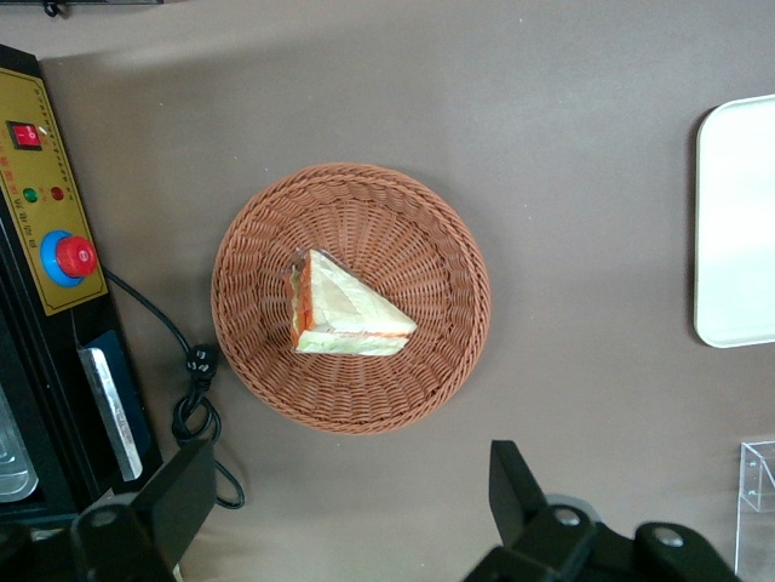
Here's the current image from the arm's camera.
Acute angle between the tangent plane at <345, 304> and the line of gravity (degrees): 15°
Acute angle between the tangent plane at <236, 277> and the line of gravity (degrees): 27°
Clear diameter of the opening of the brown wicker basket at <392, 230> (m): 0.272m
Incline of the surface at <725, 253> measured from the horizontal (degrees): 1°
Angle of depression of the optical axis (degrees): 76°
